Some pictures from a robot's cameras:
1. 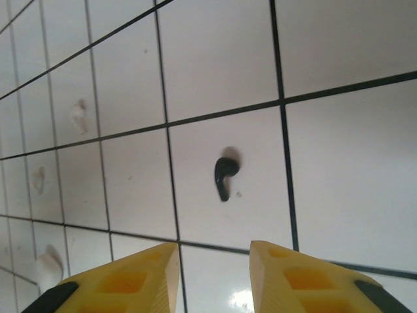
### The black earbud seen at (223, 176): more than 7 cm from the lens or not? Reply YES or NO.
YES

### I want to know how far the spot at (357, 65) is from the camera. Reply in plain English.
Close to 13.9 cm.

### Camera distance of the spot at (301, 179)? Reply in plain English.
Maybe 15.9 cm.

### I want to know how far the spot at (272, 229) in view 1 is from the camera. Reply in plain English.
It's about 17.2 cm away.

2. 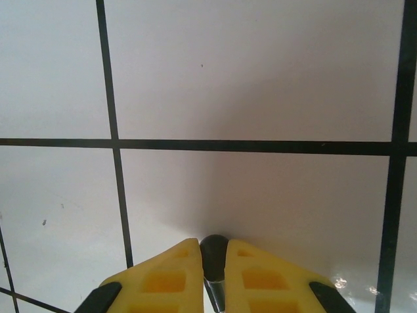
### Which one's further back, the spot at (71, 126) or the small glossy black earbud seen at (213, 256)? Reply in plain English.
My answer is the spot at (71, 126).

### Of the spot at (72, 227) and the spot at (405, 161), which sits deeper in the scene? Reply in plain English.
The spot at (72, 227) is further away.

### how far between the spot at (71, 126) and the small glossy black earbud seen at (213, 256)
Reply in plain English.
About 8.5 cm apart.

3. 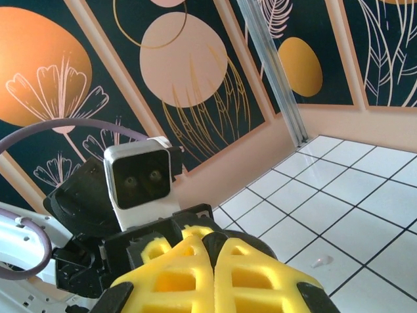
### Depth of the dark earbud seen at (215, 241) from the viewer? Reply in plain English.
Estimated at 8.8 cm.

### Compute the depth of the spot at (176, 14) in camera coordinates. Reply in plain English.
70.0 cm or so.

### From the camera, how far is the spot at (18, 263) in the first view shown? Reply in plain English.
Roughly 43.4 cm from the viewpoint.

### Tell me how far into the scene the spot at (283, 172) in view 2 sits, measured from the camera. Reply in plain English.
8.5 cm, roughly.

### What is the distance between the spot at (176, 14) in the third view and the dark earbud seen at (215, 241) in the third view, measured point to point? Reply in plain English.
~74.3 cm

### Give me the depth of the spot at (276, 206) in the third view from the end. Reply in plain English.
About 16.9 cm.

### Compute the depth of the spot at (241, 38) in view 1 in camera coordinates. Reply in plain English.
Roughly 17.7 cm.

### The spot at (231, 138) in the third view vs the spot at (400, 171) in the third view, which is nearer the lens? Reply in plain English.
The spot at (400, 171) in the third view is closer.

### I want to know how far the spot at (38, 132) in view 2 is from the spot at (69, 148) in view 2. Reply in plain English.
My estimate is 2.1 cm.

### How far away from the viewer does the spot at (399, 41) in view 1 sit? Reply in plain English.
12.8 cm, roughly.

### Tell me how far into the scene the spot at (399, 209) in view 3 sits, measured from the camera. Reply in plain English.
I'd say 47.2 cm.

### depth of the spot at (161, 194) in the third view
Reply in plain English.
19.5 cm.

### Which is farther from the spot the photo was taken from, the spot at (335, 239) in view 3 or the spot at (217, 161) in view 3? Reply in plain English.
The spot at (217, 161) in view 3 lies farther out.

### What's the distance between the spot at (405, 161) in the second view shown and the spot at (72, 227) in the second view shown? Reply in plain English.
Somewhere around 14.2 cm.

